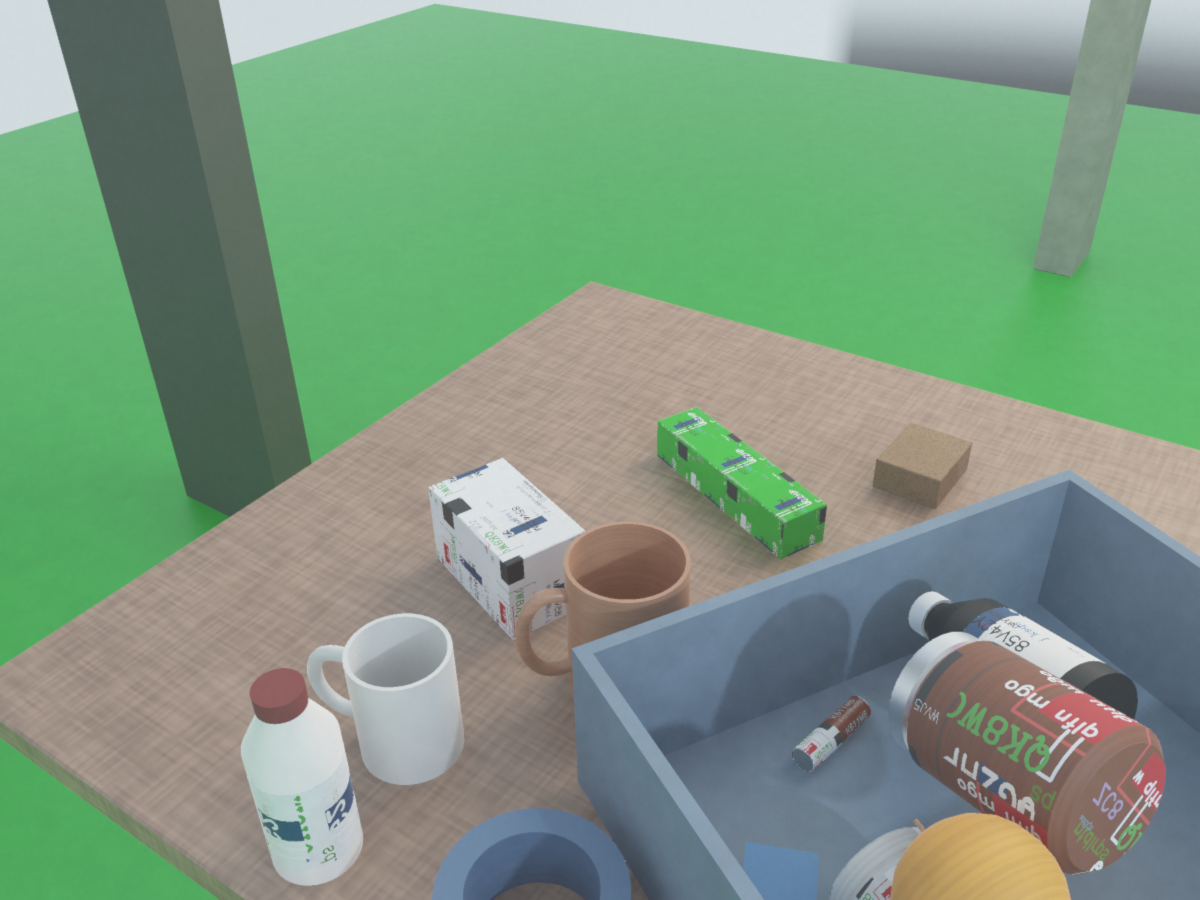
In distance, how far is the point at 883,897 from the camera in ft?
1.900

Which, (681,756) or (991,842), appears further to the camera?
(681,756)

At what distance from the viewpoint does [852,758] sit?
741mm

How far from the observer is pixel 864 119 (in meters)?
4.385

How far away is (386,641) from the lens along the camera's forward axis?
748 mm

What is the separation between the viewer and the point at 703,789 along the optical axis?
2.370 feet

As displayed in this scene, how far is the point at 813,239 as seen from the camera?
3430 mm

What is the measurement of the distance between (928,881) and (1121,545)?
0.366 metres

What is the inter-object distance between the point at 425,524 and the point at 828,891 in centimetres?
46.4

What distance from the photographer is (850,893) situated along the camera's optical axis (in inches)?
23.48

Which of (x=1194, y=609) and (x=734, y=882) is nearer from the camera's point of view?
(x=734, y=882)

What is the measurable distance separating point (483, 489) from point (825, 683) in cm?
30.0

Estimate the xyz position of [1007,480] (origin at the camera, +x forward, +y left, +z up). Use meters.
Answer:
(1.003, -0.367, -0.027)

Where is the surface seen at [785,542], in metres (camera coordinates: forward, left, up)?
(0.909, -0.151, -0.076)

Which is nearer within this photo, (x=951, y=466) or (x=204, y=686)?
(x=204, y=686)

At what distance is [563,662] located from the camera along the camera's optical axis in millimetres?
780

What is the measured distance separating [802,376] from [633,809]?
2.052 ft
